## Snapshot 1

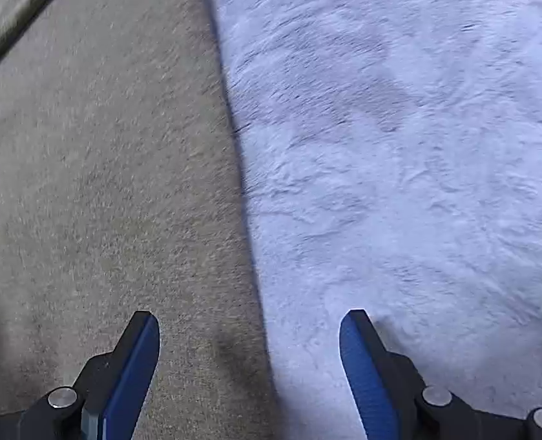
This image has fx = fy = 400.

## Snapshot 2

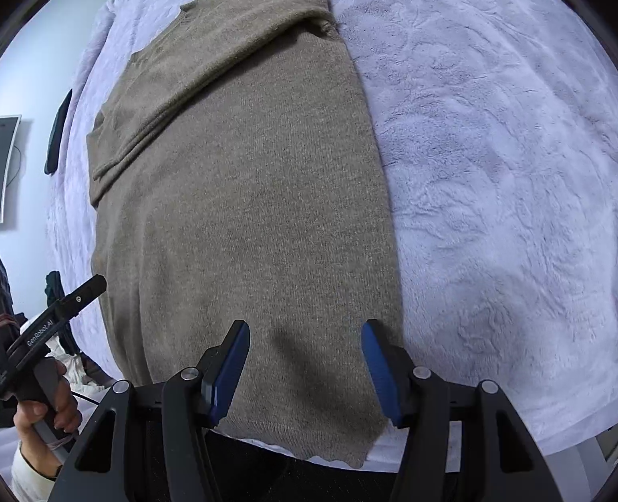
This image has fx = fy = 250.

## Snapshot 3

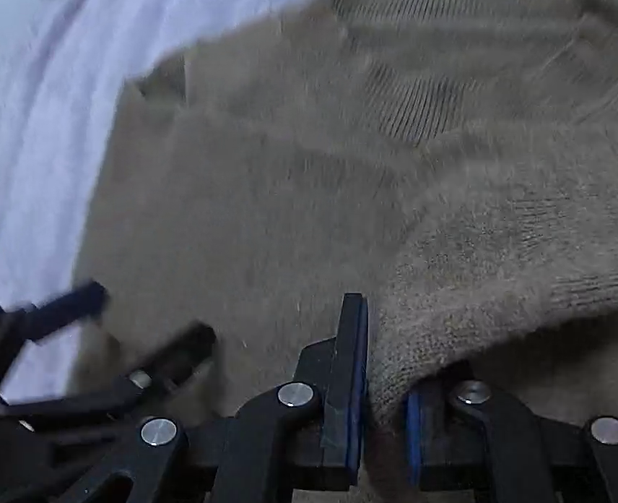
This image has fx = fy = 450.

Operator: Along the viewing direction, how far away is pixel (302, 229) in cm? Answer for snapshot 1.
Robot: about 14.0cm
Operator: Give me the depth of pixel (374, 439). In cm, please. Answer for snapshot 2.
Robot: about 12.0cm
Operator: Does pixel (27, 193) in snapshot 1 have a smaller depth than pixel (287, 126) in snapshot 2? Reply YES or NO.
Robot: NO
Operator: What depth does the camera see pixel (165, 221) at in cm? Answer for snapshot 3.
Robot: about 20.4cm
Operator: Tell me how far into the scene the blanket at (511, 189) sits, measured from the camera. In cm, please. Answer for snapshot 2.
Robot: about 8.3cm
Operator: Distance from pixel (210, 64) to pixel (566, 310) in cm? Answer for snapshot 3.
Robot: about 21.2cm
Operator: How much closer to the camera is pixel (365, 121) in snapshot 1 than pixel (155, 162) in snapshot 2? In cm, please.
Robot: 6.1cm
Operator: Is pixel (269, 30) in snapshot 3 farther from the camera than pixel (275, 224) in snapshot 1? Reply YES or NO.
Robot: YES
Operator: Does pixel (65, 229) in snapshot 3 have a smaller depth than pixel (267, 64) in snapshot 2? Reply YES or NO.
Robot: NO
